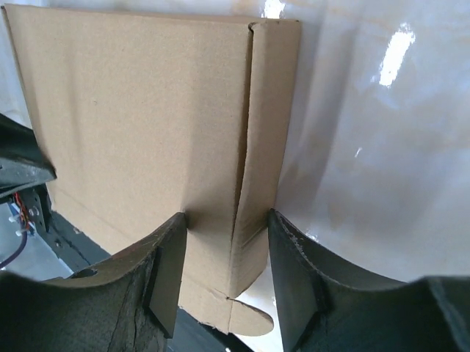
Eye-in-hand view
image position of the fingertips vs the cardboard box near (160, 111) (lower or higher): Lower
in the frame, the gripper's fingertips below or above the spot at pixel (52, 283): Above
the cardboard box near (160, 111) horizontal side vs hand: Left
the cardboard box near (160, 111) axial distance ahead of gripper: 0.027 metres
